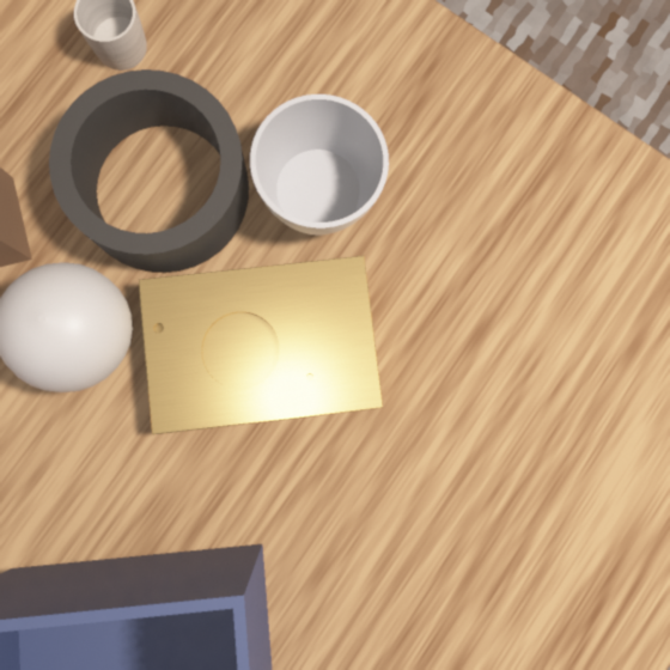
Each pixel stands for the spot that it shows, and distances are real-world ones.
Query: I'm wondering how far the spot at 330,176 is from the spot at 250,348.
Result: 11.0 cm
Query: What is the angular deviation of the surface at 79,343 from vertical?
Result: 54 deg
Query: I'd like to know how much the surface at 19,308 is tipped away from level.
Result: 23 deg
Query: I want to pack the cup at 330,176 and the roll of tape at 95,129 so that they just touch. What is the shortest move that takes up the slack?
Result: 0.5 cm
